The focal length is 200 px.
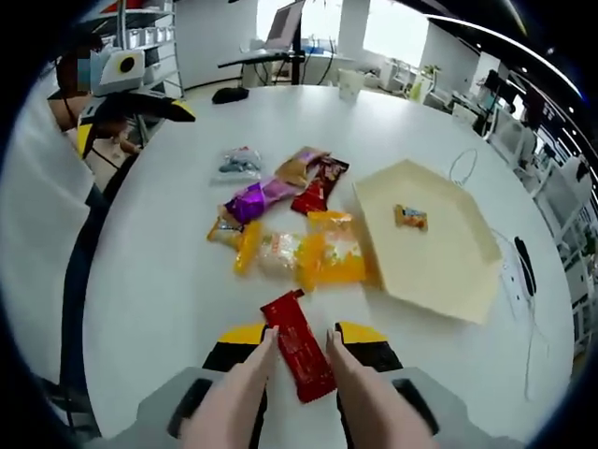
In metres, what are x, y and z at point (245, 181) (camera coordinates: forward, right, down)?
(0.230, -0.070, -0.061)

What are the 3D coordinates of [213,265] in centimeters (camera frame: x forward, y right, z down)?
(16.9, -8.3, 3.1)

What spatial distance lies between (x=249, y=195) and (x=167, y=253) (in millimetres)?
108

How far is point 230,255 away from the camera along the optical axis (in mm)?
176

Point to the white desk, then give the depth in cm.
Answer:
(168, 281), 15.5 cm

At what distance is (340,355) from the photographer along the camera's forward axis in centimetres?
7.3

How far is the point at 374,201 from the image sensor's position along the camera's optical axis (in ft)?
0.71

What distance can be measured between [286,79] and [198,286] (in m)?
4.15

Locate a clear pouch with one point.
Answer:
(238, 164)

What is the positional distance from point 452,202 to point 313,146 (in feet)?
0.75

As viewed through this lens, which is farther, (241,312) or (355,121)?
(355,121)

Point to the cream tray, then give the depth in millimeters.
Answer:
[439,253], 184 millimeters

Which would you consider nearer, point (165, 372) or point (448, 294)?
point (165, 372)

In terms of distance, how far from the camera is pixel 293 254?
0.16 metres

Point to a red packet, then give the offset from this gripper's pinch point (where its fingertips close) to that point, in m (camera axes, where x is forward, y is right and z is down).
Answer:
[297, 355], offset (-0.006, -0.015, 0.034)

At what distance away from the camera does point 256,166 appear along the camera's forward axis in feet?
0.77

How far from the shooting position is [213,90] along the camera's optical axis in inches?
107.40

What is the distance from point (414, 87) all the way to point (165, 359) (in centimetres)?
427.4

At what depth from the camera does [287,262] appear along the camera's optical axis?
157mm

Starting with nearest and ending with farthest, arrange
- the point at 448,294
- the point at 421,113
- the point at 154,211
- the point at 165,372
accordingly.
the point at 165,372 → the point at 448,294 → the point at 154,211 → the point at 421,113

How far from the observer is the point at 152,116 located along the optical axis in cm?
18.7
